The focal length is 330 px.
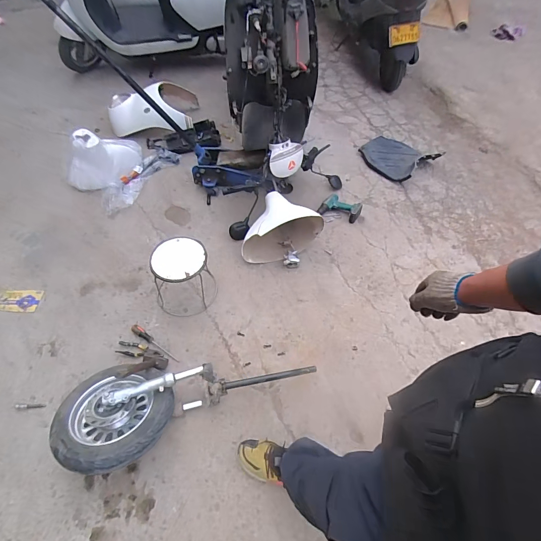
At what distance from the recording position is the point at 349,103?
249.4 cm

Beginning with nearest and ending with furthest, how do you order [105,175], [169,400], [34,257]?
[169,400]
[34,257]
[105,175]

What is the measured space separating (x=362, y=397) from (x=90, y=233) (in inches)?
60.37

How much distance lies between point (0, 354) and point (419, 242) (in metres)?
1.943

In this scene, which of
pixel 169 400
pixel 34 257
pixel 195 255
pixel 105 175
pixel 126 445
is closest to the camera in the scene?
pixel 126 445

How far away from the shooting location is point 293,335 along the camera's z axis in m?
1.354

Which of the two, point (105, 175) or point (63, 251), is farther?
point (105, 175)

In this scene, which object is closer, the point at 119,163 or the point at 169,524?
the point at 169,524

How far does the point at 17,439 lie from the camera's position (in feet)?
3.788

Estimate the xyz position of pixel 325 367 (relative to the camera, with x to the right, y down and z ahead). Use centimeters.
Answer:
(20.9, 36.9, 127.1)

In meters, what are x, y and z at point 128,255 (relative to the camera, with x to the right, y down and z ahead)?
(-0.699, -0.074, 1.645)

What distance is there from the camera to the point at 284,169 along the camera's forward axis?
160.9cm

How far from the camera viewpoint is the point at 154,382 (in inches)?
43.03

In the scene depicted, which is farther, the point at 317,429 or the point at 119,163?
the point at 119,163

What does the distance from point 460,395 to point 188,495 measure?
1023mm

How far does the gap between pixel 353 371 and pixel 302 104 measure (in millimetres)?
1193

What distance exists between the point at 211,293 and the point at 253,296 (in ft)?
0.617

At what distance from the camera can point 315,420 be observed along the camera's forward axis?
45.25 inches

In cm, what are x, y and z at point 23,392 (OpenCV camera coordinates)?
(-92.8, 45.7, 124.7)

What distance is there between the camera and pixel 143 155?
6.874ft

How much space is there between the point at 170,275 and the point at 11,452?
31.16 inches

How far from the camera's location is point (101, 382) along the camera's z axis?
117.7 centimetres

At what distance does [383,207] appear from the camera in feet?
5.956
